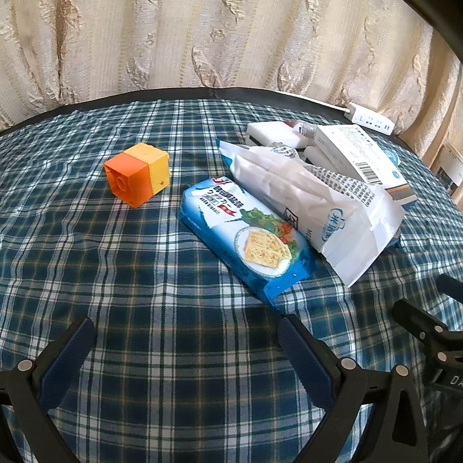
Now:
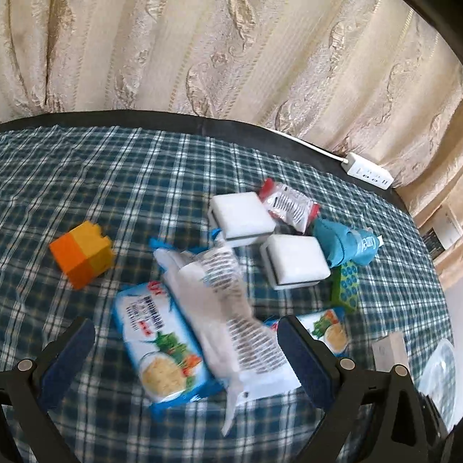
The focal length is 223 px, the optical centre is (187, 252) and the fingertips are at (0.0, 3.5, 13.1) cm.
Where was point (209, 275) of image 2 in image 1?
[276, 149]
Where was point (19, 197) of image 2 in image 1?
[54, 159]
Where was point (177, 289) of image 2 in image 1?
[248, 167]
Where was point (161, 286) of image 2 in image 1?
[225, 179]
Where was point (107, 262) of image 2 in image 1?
[164, 180]
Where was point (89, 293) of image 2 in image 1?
[149, 208]
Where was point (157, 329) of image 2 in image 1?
[239, 207]
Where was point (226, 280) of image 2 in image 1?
[292, 153]
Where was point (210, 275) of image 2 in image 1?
[277, 150]
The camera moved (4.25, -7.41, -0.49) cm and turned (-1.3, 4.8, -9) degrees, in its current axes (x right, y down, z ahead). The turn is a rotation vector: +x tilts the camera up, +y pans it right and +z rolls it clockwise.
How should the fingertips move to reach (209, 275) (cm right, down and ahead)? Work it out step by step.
Match in image 1: (276, 149)
Lens distortion: too large to triangulate
Estimated depth ≈ 13.9 cm
Right of the camera = (x - centre x) * depth / focal length = (209 - 187) * 13.9 / 223 = 1.4 cm
Down from the camera = (y - centre y) * depth / focal length = (275 - 252) * 13.9 / 223 = 1.4 cm
From the fingertips = (right, down, depth) - fingertips = (1.4, 1.4, 13.9) - (0.0, 3.5, 13.1) = (1.4, -2.1, 0.8) cm
Would closing now pinch that exact spot? maybe
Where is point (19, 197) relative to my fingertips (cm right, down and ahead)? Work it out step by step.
Match in image 1: (54, 159)
Lens distortion: too large to triangulate
Estimated depth ≈ 20.1 cm
Right of the camera ≈ -19.7 cm
Down from the camera ≈ -6.5 cm
From the fingertips = (right, down, depth) - fingertips = (-19.7, -6.5, 20.1) - (0.0, 3.5, 13.1) = (-19.7, -10.0, 7.0) cm
Would closing now pinch that exact spot? no
